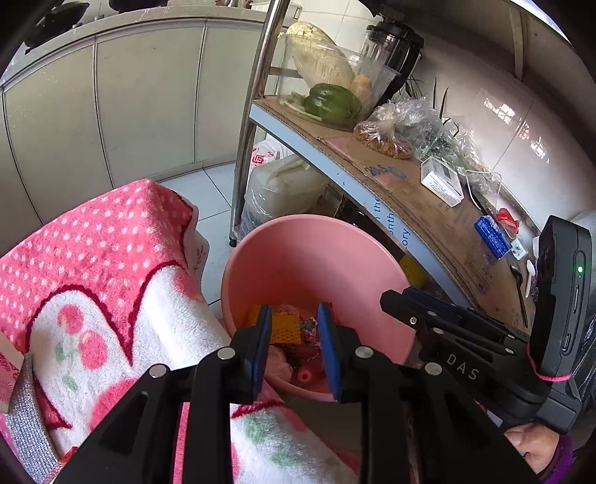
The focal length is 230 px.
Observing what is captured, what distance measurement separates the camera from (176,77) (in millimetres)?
555

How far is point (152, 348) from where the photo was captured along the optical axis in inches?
5.13

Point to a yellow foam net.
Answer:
[284, 327]

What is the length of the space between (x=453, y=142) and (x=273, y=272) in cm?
46.3

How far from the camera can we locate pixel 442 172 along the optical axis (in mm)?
312

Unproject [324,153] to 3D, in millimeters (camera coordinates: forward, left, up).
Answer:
(325, -43, 151)

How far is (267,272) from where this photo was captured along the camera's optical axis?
33.3cm

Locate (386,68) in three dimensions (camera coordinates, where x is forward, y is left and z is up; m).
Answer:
(0.294, -0.166, 0.339)

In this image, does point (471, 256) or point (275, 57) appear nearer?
point (471, 256)

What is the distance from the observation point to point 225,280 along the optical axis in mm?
211

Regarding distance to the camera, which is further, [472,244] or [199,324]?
[472,244]

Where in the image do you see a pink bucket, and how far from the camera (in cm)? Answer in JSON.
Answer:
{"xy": [261, 256], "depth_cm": 29.3}

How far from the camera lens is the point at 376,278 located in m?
0.31

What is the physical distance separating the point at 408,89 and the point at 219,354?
618 millimetres

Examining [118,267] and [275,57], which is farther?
[275,57]

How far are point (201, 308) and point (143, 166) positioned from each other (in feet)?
3.02

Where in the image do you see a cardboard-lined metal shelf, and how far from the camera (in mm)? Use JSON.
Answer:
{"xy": [429, 209], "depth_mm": 272}

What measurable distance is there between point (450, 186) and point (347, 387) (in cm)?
34.5

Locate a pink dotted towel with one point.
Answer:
[94,268]

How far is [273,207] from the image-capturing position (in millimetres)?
515

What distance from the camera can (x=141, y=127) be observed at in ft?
2.03
